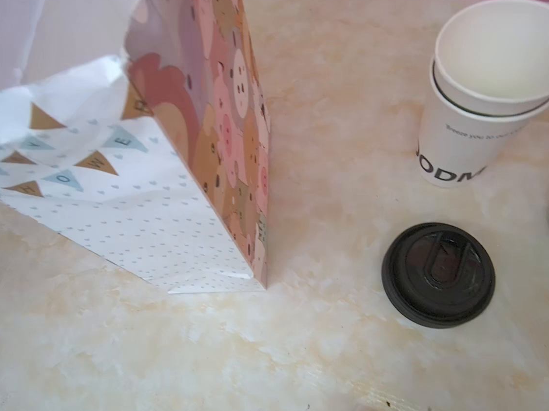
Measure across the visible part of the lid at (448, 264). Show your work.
Actual size: about 8.5 cm
Edges: (401, 312), (474, 239)
Size in pixels = sqrt((474 - 401)^2 + (312 - 239)^2) = 103 px
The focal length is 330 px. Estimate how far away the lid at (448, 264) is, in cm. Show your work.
Depth = focal length * actual size / size in pixels = 330 * 8.5 / 103 = 27.2 cm
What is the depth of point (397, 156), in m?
0.355
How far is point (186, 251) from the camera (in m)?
0.247
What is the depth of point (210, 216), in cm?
18.3
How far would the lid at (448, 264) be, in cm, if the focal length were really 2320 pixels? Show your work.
Depth = focal length * actual size / size in pixels = 2320 * 8.5 / 103 = 191.5 cm
